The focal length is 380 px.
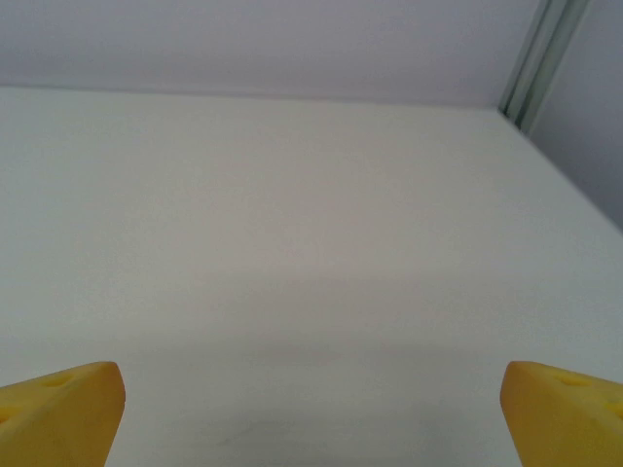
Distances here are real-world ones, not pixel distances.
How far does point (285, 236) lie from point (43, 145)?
256mm

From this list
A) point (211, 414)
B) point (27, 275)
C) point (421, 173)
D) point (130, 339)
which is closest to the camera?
point (211, 414)

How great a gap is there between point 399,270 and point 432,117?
28.4 centimetres

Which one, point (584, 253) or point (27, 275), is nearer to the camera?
point (27, 275)

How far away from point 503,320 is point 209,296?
0.180 m

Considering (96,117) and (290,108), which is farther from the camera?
(290,108)

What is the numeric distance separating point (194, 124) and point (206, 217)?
0.166 meters

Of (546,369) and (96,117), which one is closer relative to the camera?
(546,369)

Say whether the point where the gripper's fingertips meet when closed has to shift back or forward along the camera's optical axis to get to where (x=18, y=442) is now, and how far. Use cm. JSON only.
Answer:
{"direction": "back", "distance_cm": 3.2}

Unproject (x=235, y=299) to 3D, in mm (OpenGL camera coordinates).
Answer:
(-47, -40, -229)

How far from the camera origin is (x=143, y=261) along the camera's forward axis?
0.809 feet

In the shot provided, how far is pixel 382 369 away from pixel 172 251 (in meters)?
0.154

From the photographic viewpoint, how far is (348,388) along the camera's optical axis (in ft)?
0.627

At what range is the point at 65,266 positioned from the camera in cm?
23.8

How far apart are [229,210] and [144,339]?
12.1 centimetres

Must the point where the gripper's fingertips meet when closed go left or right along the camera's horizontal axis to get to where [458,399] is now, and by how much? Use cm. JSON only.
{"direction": "right", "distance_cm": 7.3}

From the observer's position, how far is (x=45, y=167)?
12.65 inches

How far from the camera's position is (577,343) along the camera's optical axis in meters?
0.223

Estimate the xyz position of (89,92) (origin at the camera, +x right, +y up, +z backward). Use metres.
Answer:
(-0.270, 0.168, -0.453)

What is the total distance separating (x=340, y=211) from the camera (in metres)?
0.305

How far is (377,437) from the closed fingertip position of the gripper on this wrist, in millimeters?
104

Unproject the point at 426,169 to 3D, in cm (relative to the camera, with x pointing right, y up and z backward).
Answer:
(11.0, 6.1, -36.7)

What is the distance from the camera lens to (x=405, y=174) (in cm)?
35.7

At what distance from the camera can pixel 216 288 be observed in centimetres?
23.4

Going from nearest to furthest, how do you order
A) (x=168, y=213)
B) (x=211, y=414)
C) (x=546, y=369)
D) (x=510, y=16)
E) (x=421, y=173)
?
(x=546, y=369)
(x=211, y=414)
(x=168, y=213)
(x=421, y=173)
(x=510, y=16)

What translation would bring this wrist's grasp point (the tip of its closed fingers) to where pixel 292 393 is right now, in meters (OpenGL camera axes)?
(-0.011, -0.044, -0.093)

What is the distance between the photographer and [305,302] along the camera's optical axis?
231 millimetres
